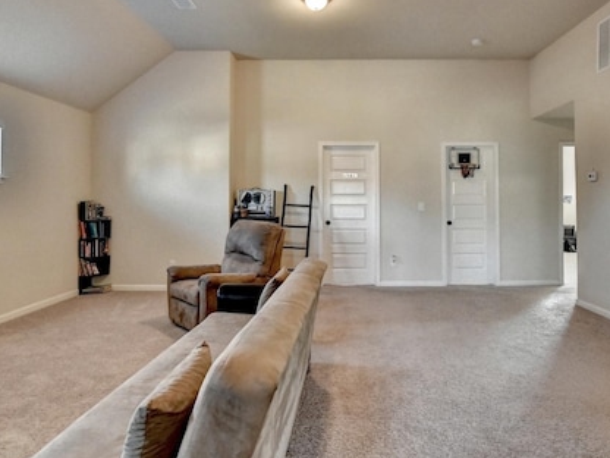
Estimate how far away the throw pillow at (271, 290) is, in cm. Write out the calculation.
Opposite edges: (292, 268), (256, 310)
True size ≈ 34.9 cm
Size in the image = √((292 - 256)² + (310 - 268)²) = 55 px
Focal length ≈ 410 px
Depth = focal length × true size / size in the image = 410 × 34.9 / 55 = 260.2 cm
